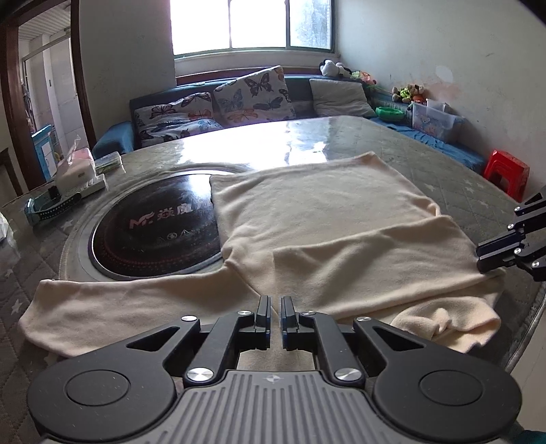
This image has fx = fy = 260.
### the depth at the spot at pixel 209,320? (in inches) Answer in a sentence.
The spot at pixel 209,320 is at a depth of 7.1 inches.

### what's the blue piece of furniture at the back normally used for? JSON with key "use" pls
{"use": "sitting or lounging on"}

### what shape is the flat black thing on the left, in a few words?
round, like a disc

### Please report the distance between the lens and the spot seen at 154,232. (in inches) Answer in a sentence.
Along the camera's viewing axis, the spot seen at 154,232 is 11.2 inches out.

### What's the spatial distance between the cream garment seen at 324,212 and the round table seen at 454,164? (in inches) Answer in a sentence.
As the crow flies, the cream garment seen at 324,212 to the round table seen at 454,164 is 16.4 inches.

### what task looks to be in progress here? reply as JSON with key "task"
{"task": "spreading out or folding a piece of fabric"}

